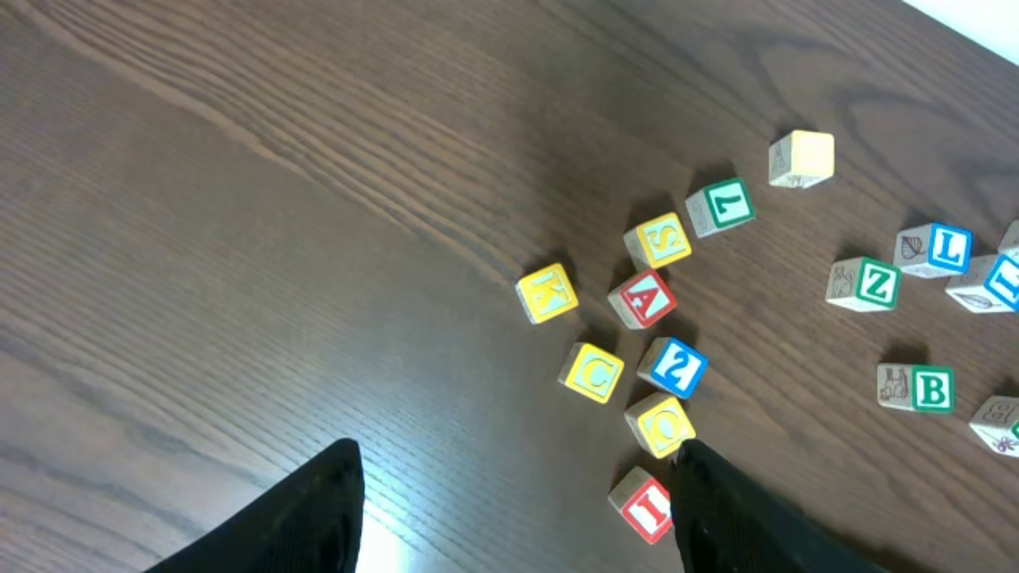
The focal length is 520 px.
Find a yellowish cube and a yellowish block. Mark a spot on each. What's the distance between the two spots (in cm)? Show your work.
Yellowish cube: pixel (593, 368), depth ≈ 32.6 cm
Yellowish block: pixel (801, 166), depth ≈ 35.1 cm
Difference in the image plane ≈ 19.9 cm
Depth difference = 35.1 − 32.6 = 2.5 cm
Total distance = √(difference in the image plane² + depth difference²) = √(19.9² + 2.5²) = 20.1 cm
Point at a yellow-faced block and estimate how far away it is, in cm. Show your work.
Location: (546, 293)
Edge pixels: (522, 304), (568, 283)
Size in the image = √((568 − 522)² + (304 − 283)²) = 51 px
Real size ≈ 3.2 cm
Depth = focal length × real size / size in the image = 520 × 3.2 / 51 = 32.6 cm
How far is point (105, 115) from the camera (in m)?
0.348
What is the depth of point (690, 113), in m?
0.381
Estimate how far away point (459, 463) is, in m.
0.344
